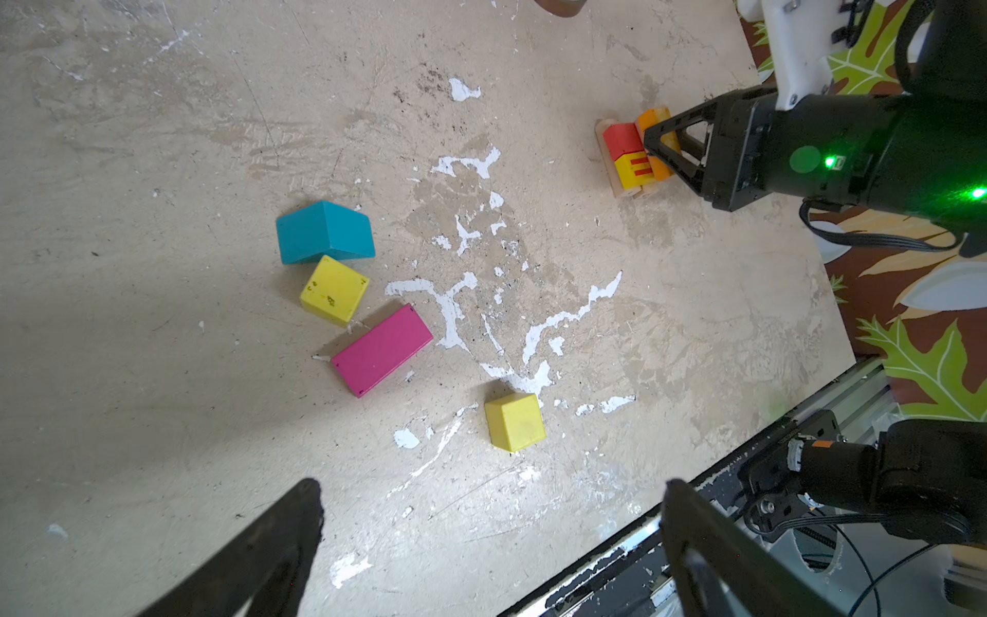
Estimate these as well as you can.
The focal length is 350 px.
How wide does the hand have to open to take the magenta slab? Reply in plain English.

Roughly 2.8 cm.

With the gripper opened to 5 cm, will the yellow-green cube at pixel (515, 422) fit between the fingers? (Y/N)

Y

